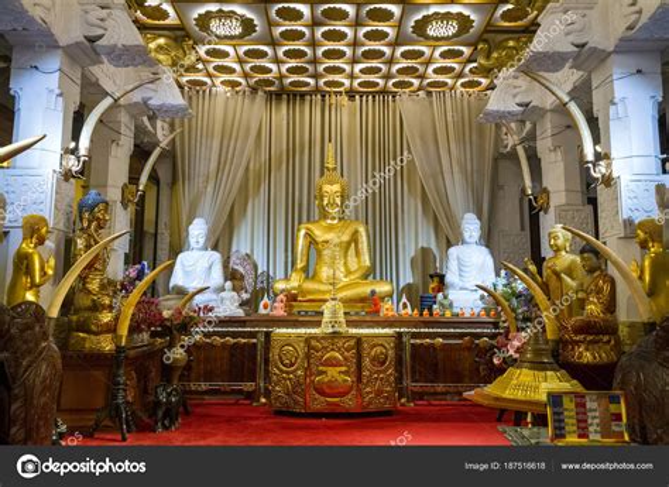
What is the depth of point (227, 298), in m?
5.357
